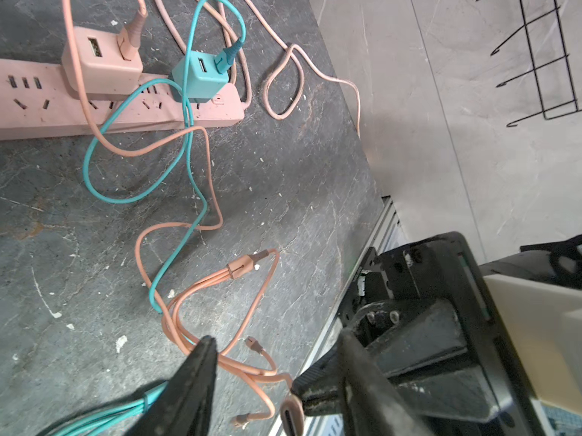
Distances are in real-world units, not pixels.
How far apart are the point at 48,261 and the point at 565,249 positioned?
0.34 m

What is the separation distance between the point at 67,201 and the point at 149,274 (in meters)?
0.09

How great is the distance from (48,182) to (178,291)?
0.447ft

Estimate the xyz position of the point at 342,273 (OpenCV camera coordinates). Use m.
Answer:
(0.096, 0.098, 0.488)

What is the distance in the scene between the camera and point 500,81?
0.52 m

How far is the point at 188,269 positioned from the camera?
25.7 cm

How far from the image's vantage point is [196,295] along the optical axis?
260 mm

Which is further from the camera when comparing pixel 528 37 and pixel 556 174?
pixel 556 174

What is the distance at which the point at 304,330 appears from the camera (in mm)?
380

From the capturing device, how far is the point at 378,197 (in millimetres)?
680

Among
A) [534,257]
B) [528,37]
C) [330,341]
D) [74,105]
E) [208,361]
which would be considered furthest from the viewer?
[528,37]

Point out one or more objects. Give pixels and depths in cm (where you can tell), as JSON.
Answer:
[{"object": "pink power strip", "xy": [33, 109], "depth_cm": 16.1}, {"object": "teal charger", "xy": [201, 77], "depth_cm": 21.8}, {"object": "pink charger", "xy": [99, 66], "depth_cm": 15.7}, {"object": "pink cable plug", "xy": [292, 416]}]

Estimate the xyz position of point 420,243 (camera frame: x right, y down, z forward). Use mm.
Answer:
(63, 12, 129)

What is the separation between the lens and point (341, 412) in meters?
0.07

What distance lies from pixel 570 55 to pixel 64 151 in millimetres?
757

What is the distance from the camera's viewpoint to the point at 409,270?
0.13 metres

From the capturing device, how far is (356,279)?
1.673 ft

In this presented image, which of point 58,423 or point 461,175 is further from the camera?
point 461,175
